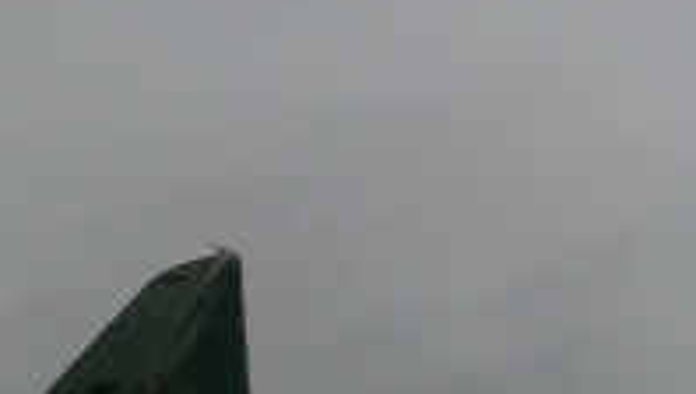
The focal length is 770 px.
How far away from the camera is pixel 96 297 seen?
151 mm

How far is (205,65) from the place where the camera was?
0.636 feet

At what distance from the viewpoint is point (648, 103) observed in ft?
0.63

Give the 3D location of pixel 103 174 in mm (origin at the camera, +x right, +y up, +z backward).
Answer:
(-52, 5, -171)

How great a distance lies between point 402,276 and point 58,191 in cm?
7.5

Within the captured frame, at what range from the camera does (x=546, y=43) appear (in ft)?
0.67

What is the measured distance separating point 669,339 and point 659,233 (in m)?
0.03

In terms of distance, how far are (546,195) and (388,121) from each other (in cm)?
4.1

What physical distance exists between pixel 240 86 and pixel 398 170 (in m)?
0.04

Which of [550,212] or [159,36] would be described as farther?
[159,36]

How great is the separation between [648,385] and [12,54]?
164mm

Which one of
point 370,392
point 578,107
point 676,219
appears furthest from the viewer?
point 578,107

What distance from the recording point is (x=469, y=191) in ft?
0.56

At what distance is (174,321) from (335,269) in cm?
7.7

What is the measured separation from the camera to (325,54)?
0.651 feet

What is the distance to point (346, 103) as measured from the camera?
0.614 ft

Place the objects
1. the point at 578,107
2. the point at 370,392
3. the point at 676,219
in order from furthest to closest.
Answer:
the point at 578,107, the point at 676,219, the point at 370,392

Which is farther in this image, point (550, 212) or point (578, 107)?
point (578, 107)

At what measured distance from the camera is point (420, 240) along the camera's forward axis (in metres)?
0.16

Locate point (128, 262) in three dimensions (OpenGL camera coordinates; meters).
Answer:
(-0.044, -0.013, -0.156)

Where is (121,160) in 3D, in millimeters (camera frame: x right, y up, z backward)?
(-49, 8, -173)

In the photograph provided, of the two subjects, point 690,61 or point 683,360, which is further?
point 690,61

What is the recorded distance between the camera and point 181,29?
20.2 centimetres
